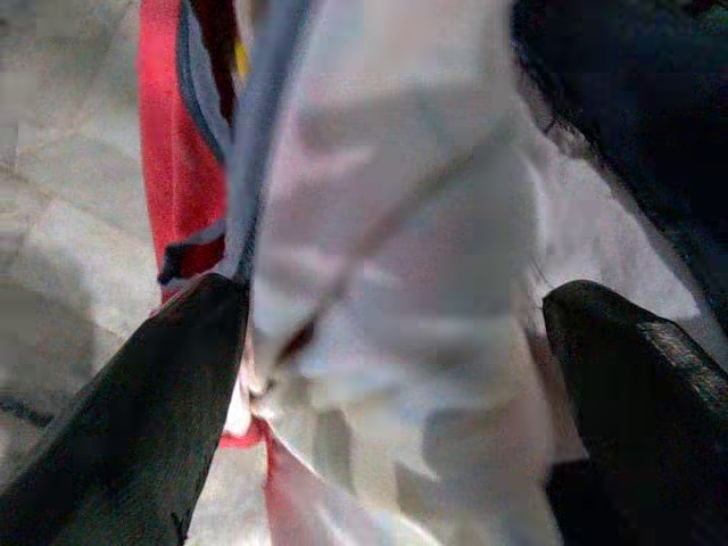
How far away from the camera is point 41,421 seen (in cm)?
64.8

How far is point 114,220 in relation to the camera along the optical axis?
76.0cm

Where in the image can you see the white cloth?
(387, 340)

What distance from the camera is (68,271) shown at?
28.23 inches

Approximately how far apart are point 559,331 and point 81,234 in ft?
2.657

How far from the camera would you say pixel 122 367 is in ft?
0.220

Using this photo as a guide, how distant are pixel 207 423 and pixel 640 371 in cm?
7.3

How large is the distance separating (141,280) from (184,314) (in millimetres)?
739

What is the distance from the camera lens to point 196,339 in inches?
2.97

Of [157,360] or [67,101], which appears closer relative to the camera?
[157,360]

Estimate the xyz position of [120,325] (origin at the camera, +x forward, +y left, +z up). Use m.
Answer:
(0.714, 0.377, -0.090)

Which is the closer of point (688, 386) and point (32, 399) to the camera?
point (688, 386)

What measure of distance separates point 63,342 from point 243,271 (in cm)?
73.6

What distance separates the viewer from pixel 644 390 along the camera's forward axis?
0.233 feet

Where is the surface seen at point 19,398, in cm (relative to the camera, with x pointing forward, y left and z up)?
(64.9, 48.4, -18.4)

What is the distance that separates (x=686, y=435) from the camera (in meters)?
0.062

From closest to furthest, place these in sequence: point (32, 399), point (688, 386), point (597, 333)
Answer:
point (688, 386) → point (597, 333) → point (32, 399)

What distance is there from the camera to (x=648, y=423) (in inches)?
2.77
